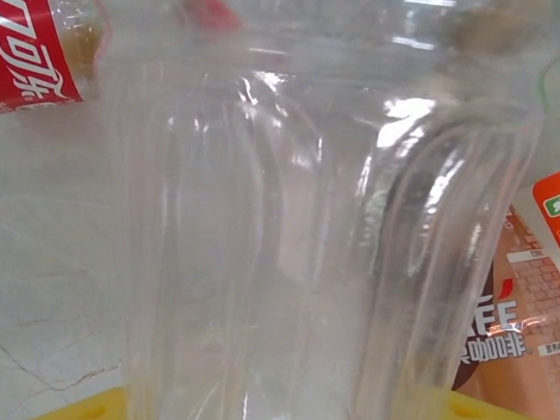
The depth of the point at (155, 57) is 19.5 centimeters.
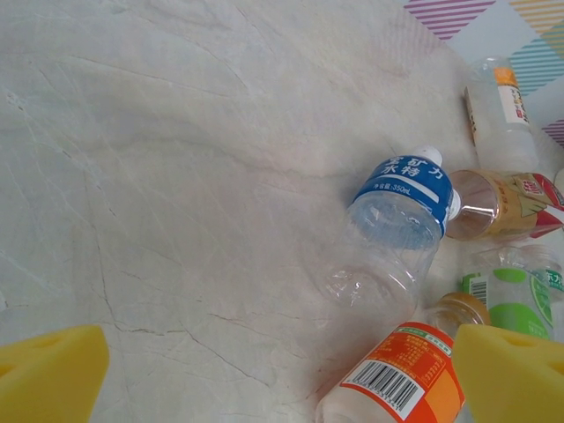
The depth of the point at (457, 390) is 19.4 centimeters.
